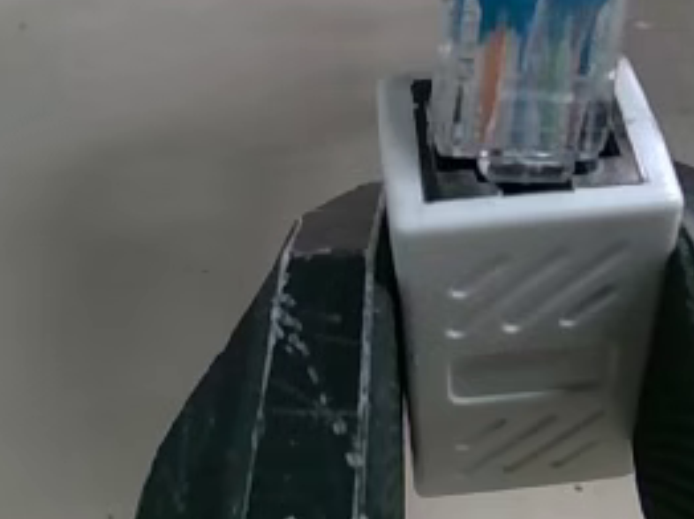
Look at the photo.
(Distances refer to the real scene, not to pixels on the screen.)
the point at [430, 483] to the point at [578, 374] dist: 2 cm.
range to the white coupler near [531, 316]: 8 cm.
